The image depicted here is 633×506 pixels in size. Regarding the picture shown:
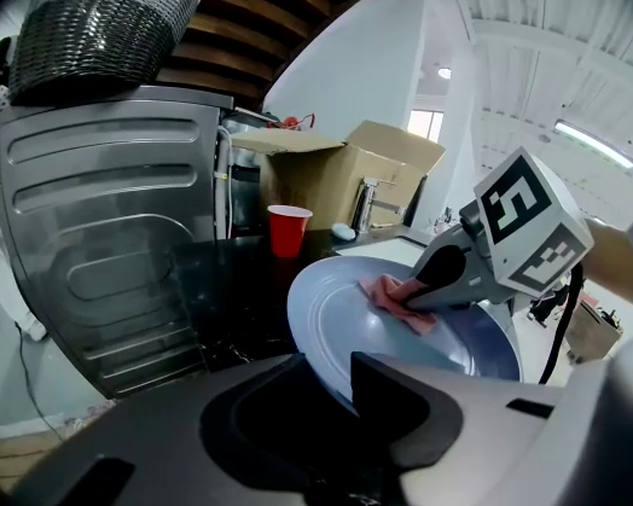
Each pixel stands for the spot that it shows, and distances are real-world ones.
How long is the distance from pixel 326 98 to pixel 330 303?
5.484 ft

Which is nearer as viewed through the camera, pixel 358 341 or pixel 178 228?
pixel 358 341

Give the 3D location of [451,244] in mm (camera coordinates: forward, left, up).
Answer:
(175, -150, 12)

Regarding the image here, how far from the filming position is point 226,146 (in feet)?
1.328

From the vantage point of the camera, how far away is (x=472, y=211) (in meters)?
0.130

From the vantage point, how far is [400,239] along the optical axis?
65.5 cm

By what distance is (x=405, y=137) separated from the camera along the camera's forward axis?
894 mm

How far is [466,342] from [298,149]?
1.393 feet

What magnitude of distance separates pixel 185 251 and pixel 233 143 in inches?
13.75

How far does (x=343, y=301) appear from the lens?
0.214m

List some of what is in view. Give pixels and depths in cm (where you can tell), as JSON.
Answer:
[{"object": "grey appliance", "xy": [98, 237]}, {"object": "cloth", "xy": [389, 296], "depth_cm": 20.9}]

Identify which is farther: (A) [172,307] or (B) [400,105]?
(B) [400,105]

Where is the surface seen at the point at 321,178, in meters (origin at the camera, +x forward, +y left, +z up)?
(0.549, -0.015, 0.233)

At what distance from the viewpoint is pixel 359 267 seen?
26.1 centimetres

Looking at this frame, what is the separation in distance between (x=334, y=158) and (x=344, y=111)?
1031 millimetres

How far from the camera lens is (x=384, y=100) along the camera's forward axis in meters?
0.960

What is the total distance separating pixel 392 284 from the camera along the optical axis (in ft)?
0.711

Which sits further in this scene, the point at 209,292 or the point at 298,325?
the point at 209,292
